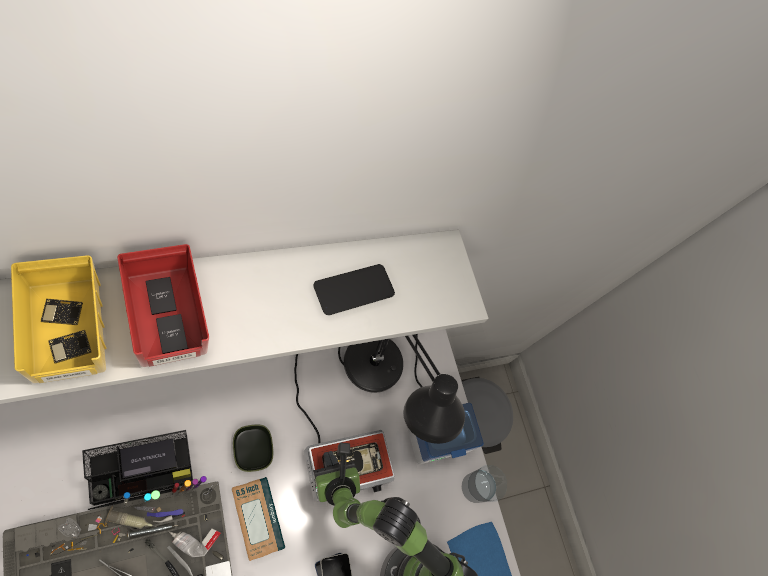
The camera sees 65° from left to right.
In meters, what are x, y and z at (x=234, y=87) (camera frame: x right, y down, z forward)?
(-0.175, -0.234, 0.701)

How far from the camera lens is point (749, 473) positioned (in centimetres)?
158.8

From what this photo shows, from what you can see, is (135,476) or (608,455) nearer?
(135,476)

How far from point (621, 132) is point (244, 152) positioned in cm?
64.0

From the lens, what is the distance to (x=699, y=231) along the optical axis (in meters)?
1.637

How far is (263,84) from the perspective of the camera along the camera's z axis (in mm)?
708

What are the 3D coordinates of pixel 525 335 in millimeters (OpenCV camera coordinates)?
(542, 182, 2297)

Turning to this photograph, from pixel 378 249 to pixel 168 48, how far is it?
0.601 m

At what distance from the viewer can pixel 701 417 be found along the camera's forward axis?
67.43 inches

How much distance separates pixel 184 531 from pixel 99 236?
2.620 feet

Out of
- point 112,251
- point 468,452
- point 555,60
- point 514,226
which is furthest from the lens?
point 468,452

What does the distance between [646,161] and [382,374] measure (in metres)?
0.860

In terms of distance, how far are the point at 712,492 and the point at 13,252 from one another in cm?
181.3

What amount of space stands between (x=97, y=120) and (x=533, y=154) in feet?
2.210

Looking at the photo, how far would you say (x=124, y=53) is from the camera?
61.7cm

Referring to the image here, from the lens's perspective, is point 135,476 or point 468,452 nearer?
point 135,476

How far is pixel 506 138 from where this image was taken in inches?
37.58

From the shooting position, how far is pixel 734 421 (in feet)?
5.284

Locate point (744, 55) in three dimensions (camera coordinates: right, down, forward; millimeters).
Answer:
(545, -352, 907)

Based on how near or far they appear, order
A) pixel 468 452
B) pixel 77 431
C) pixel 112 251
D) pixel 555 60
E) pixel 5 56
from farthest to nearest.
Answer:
pixel 468 452, pixel 77 431, pixel 112 251, pixel 555 60, pixel 5 56

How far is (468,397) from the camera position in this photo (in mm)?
2125

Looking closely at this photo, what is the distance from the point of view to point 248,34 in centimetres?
63.4

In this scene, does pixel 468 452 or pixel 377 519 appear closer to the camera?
pixel 377 519
